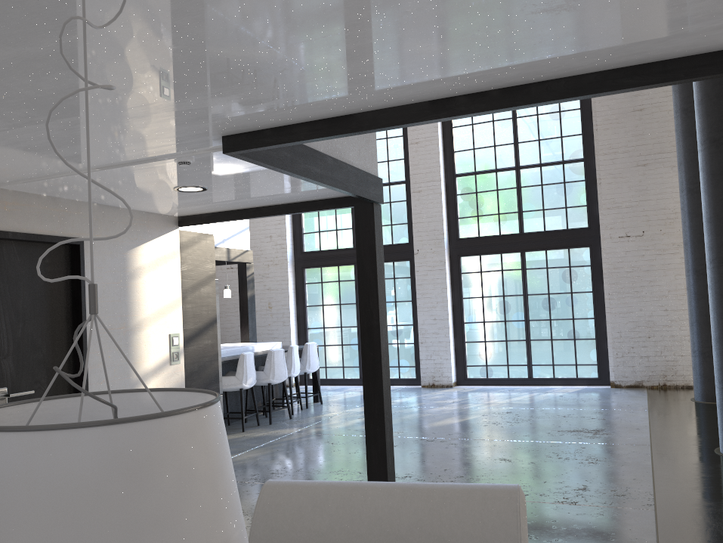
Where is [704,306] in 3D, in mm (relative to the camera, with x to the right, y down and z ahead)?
(4358, 447, 8570)

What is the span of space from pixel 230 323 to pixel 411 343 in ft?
11.8

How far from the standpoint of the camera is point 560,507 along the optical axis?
182 inches

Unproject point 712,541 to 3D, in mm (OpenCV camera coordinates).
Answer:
(2013, 1547, 3866)

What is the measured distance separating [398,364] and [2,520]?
1135 centimetres

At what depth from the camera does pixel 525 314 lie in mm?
11090

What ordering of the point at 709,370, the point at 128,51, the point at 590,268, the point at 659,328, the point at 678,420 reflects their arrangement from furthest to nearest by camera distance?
the point at 590,268 → the point at 659,328 → the point at 709,370 → the point at 678,420 → the point at 128,51

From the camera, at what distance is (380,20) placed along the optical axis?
1979 mm

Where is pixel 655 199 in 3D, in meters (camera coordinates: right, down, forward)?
(4.41, -1.08, 10.12)

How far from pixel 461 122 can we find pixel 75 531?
37.6 feet

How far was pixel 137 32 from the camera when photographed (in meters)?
1.97

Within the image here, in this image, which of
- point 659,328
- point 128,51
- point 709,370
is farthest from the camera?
point 659,328

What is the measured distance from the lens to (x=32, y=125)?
2843 millimetres

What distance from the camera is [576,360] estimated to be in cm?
1079

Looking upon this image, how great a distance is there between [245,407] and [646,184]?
6.76 m

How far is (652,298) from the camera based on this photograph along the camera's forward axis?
33.1ft

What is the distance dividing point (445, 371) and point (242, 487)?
6255 mm

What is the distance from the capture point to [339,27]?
2012mm

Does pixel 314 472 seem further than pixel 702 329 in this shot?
No

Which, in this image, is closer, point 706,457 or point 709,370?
point 706,457

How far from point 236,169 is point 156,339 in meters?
2.04

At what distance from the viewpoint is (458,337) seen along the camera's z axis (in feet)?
37.7

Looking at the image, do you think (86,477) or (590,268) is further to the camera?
(590,268)
